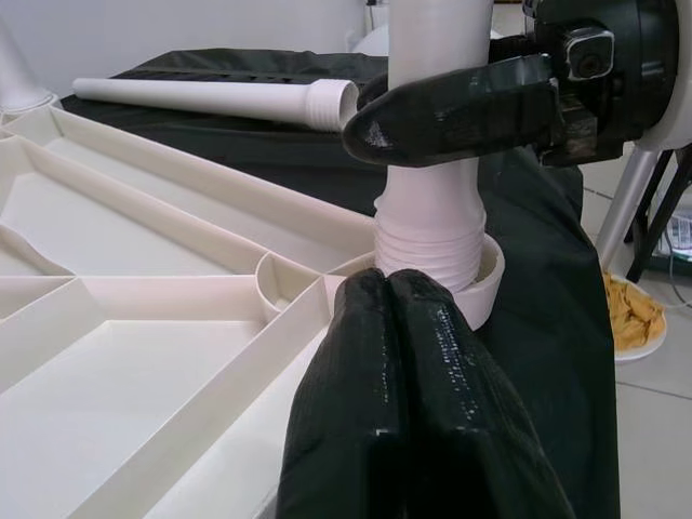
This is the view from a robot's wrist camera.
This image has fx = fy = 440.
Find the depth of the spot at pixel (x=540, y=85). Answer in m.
0.127 m

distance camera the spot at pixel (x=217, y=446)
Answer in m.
0.164 m

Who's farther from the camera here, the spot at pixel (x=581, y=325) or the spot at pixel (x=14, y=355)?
the spot at pixel (x=581, y=325)

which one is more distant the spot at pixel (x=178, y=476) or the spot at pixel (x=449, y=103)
the spot at pixel (x=178, y=476)

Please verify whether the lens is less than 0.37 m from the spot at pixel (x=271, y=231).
yes

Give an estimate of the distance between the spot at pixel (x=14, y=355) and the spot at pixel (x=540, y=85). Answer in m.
0.228 m

